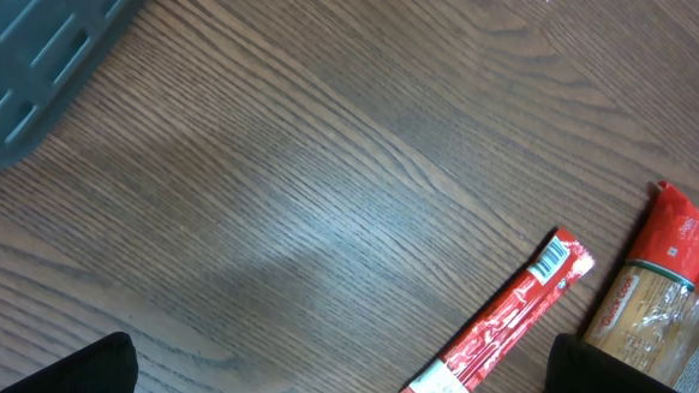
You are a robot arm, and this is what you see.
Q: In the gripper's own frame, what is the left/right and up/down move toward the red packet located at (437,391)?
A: 62 millimetres to the right, 127 millimetres down.
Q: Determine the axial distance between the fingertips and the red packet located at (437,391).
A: Approximately 95 millimetres.
